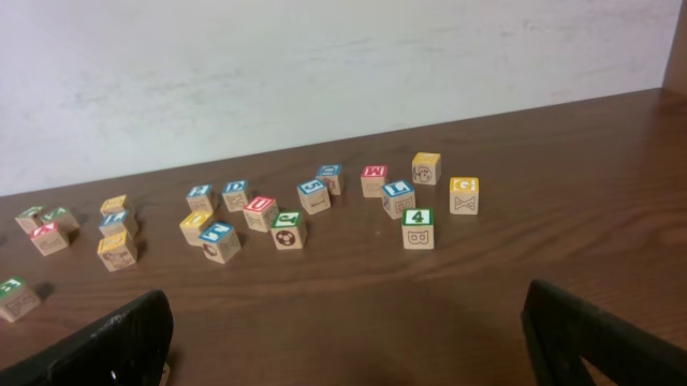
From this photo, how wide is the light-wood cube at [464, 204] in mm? 29
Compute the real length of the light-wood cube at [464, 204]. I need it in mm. 40
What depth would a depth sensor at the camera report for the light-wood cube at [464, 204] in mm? 380
